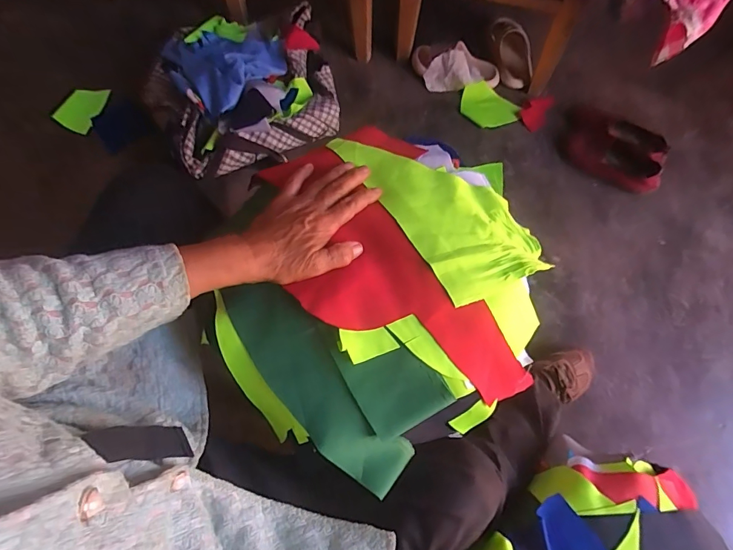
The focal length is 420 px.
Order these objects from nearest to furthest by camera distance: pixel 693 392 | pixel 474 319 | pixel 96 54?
1. pixel 474 319
2. pixel 693 392
3. pixel 96 54

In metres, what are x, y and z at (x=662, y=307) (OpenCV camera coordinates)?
(0.615, 0.067, 0.876)

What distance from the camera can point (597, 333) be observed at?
0.849 m

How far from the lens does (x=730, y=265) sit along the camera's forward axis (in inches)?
35.69

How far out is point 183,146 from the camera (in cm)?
93.7

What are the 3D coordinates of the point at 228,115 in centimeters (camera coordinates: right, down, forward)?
(-30.4, -34.9, 92.5)

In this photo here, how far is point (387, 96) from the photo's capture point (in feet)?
3.616

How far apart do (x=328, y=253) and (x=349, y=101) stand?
0.816m

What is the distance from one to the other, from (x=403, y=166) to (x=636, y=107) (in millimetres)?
883

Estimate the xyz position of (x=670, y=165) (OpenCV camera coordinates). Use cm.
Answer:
(70.8, -25.4, 97.9)

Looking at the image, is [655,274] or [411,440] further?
[655,274]

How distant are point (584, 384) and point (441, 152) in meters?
0.565

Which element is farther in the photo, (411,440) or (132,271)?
(411,440)

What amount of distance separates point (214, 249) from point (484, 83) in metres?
0.920

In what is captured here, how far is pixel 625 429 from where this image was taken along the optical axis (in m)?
0.833

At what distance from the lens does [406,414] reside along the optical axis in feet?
1.285

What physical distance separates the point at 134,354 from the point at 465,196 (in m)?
0.391

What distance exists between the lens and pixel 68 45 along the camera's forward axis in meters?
1.137

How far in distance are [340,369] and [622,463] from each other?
0.379 meters

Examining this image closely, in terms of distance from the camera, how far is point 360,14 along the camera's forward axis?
970mm

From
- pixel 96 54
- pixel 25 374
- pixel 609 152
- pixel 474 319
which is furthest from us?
pixel 96 54

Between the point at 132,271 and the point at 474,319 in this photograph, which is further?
the point at 474,319

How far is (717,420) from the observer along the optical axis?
82.3cm
